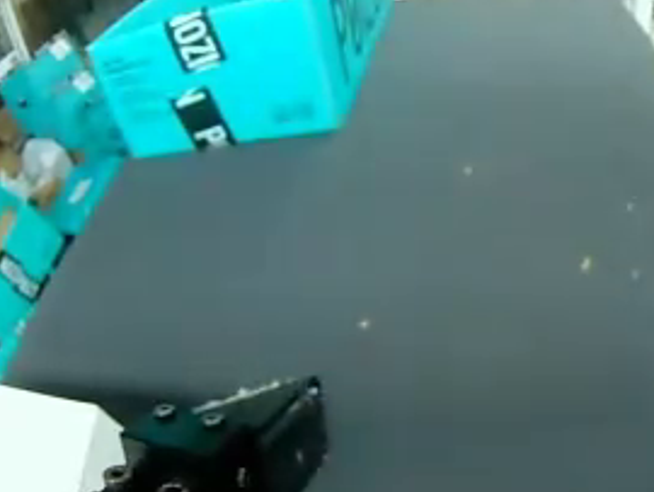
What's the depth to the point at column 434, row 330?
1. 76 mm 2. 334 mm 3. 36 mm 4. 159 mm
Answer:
2. 334 mm
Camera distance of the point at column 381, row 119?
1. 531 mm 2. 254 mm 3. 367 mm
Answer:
1. 531 mm
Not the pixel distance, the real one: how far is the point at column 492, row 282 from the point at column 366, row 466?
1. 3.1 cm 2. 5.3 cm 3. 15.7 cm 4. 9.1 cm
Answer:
3. 15.7 cm
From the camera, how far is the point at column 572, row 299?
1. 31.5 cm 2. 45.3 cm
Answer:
1. 31.5 cm
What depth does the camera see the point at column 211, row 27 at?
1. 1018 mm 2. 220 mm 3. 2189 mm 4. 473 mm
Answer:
4. 473 mm
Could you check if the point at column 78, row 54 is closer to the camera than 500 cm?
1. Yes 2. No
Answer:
1. Yes
